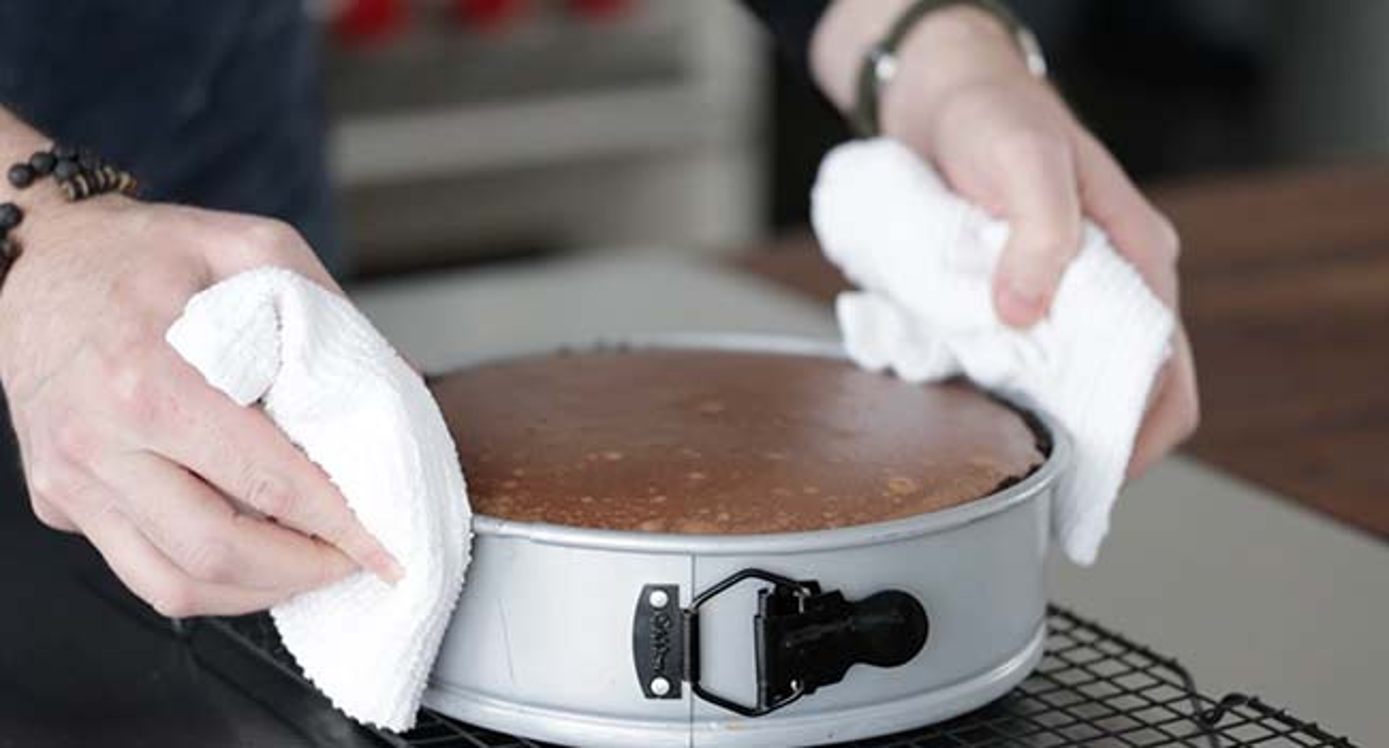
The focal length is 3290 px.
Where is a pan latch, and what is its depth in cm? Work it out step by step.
Pixel: (781, 640)
Edge pixels: (633, 650), (928, 629)
Span in pixels = sqrt((928 - 633)^2 + (650 - 629)^2) = 296 px
Actual span: about 10.1 cm
Depth = focal length * actual span / span in pixels = 3290 * 10.1 / 296 = 112.3 cm
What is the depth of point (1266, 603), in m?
1.368
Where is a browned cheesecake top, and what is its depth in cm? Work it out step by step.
Pixel: (723, 441)
Edge pixels: (449, 428), (1039, 454)
Span in pixels = sqrt((1039 - 449)^2 + (454 - 428)^2) = 591 px
Actual span: about 22.2 cm
Depth = focal length * actual span / span in pixels = 3290 * 22.2 / 591 = 123.6 cm
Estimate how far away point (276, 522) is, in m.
1.151
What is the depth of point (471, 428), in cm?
125.5
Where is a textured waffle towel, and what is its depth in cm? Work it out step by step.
Pixel: (364, 462)
Edge pixels: (274, 270), (411, 723)
Span in pixels = sqrt((411 - 274)^2 + (723 - 270)^2) = 473 px
Actual span: about 16.3 cm
Depth = focal length * actual span / span in pixels = 3290 * 16.3 / 473 = 113.4 cm
